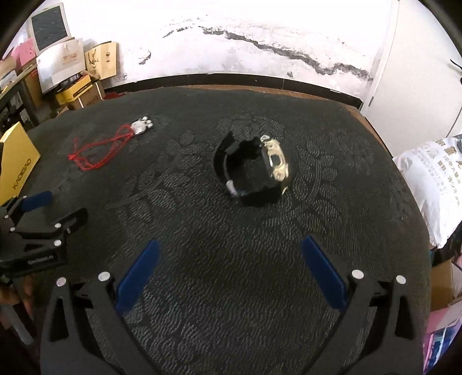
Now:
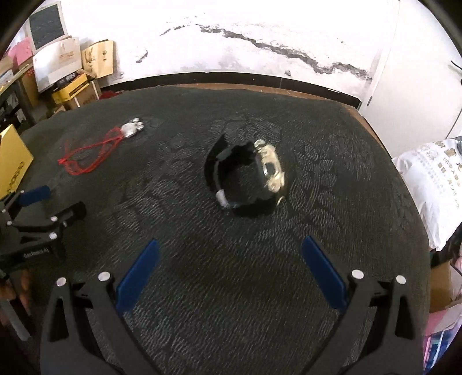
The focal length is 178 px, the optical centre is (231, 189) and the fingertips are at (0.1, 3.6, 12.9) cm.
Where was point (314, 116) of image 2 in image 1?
[315, 115]
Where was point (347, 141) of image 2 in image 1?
[347, 139]
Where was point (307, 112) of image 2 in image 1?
[308, 111]
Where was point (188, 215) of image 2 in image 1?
[199, 205]
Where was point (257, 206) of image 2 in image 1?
[263, 195]
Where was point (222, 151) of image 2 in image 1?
[230, 146]
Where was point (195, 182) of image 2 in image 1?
[205, 175]
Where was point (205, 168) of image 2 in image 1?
[214, 162]
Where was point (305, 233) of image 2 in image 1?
[308, 222]
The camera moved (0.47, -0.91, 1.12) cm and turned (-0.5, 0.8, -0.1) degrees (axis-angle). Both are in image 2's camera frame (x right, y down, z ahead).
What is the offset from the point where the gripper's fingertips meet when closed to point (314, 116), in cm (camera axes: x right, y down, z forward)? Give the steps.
Match in image 1: (315, 115)
Lens distortion: too large to triangulate
Depth by eye ≈ 25.7 cm
Right of the camera ≈ 13.7 cm
Down from the camera ≈ -12.1 cm
Offset = (right, down, depth) − fingertips = (13.7, -12.1, 25.7) − (0.1, 3.6, 12.9) = (13.6, -15.7, 12.8) cm
Would closing now pinch that exact spot? no
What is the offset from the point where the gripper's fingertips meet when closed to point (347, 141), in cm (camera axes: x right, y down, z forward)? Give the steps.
Match in image 1: (347, 139)
Lens distortion: too large to triangulate
Depth by eye ≈ 22.7 cm
Right of the camera ≈ 17.9 cm
Down from the camera ≈ -7.4 cm
Offset = (right, down, depth) − fingertips = (17.9, -7.4, 22.7) − (0.1, 3.6, 12.9) = (17.8, -11.0, 9.8) cm
Would closing now pinch that exact spot? no
